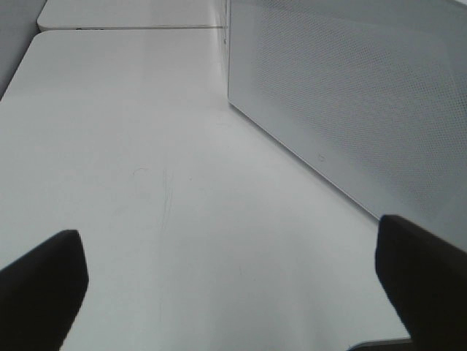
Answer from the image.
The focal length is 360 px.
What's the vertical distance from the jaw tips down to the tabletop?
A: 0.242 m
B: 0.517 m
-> A
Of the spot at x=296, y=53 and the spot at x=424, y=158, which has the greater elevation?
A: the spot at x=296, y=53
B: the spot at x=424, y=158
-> A
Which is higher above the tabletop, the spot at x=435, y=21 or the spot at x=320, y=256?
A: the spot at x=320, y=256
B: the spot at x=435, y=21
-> B
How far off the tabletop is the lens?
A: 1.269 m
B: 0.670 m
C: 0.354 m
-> C
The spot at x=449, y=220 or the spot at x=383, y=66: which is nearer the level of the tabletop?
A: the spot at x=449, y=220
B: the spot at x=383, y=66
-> A
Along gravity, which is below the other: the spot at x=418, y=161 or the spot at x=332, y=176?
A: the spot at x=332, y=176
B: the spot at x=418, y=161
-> A
